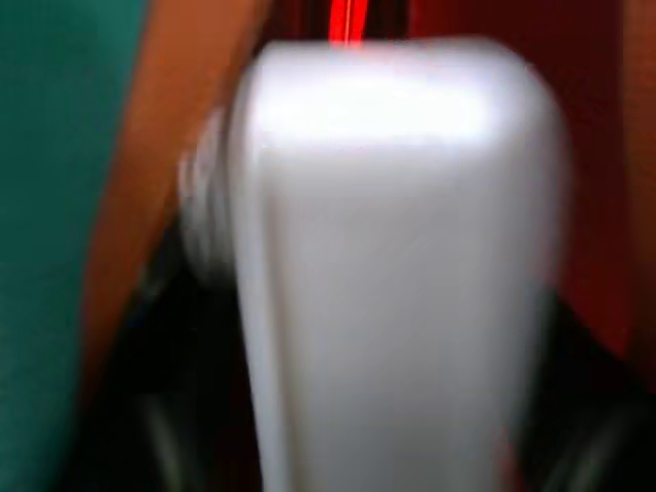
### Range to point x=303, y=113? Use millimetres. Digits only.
53

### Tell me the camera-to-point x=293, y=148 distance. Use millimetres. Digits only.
56

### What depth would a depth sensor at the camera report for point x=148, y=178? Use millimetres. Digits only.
53

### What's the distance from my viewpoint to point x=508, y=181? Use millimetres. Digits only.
62

